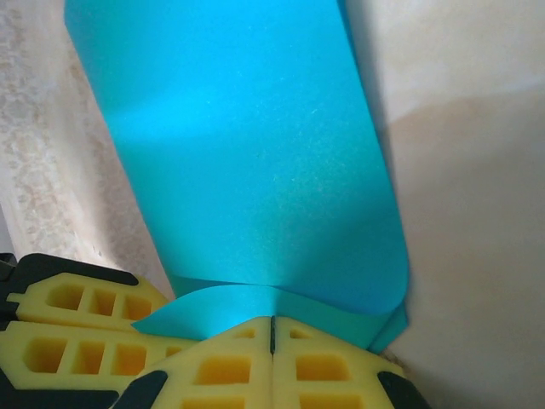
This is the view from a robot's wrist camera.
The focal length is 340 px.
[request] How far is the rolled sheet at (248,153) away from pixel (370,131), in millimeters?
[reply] ~33 millimeters
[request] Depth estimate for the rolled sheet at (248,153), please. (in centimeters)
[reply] ~8.4 centimeters
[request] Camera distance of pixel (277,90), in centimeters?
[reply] ~7.2 centimeters
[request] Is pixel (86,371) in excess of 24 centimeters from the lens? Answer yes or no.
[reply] No
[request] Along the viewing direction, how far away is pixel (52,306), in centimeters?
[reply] ~11.0 centimeters
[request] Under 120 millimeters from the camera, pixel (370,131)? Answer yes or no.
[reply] Yes
